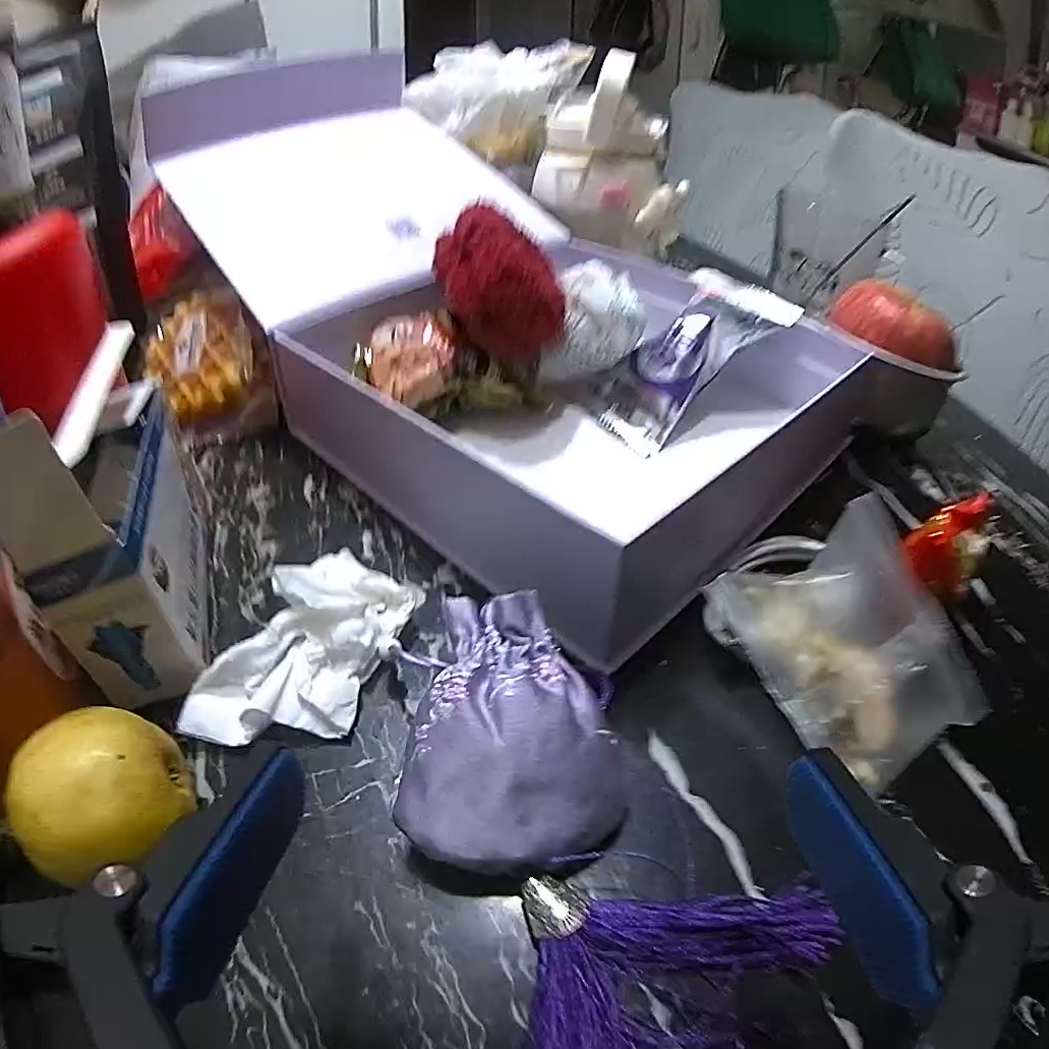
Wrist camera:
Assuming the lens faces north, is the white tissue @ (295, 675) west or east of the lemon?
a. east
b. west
a.

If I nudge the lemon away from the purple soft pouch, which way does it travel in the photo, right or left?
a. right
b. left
b.

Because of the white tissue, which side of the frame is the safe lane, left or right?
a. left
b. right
b.

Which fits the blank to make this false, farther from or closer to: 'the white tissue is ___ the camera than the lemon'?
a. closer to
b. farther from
a.

